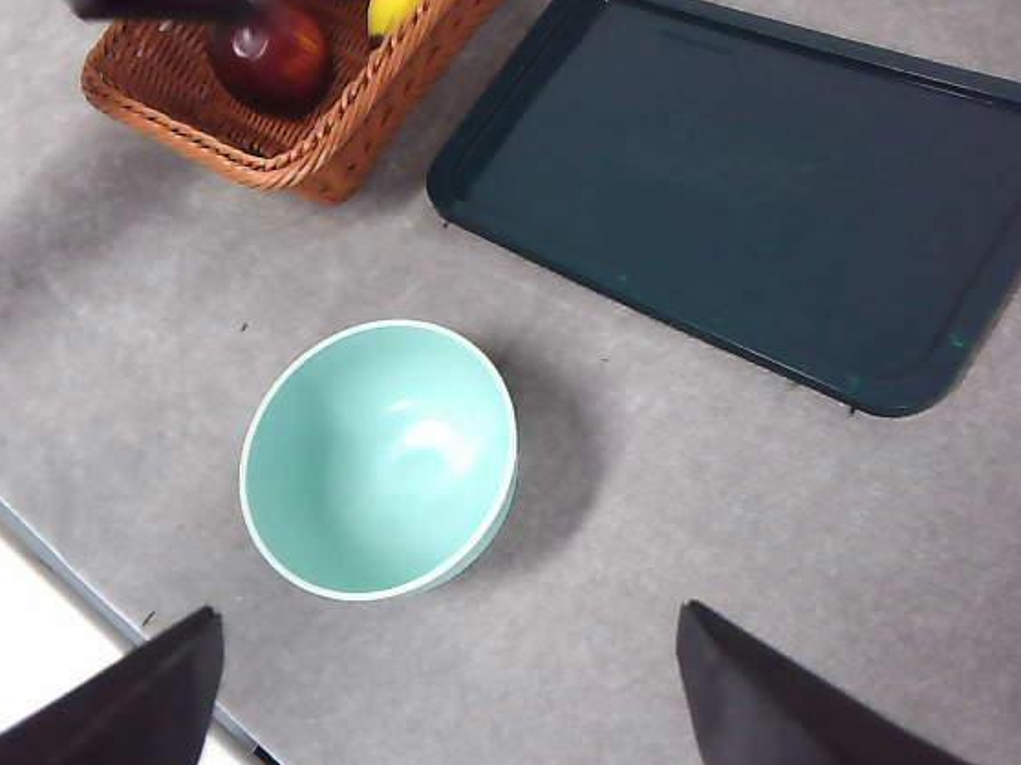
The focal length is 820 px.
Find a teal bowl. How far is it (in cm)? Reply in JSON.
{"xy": [381, 445], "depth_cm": 38.7}
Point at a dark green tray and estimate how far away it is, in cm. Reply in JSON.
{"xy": [795, 193], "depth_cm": 37.3}
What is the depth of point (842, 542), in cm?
31.8
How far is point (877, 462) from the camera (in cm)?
32.4
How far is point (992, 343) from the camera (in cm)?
32.7
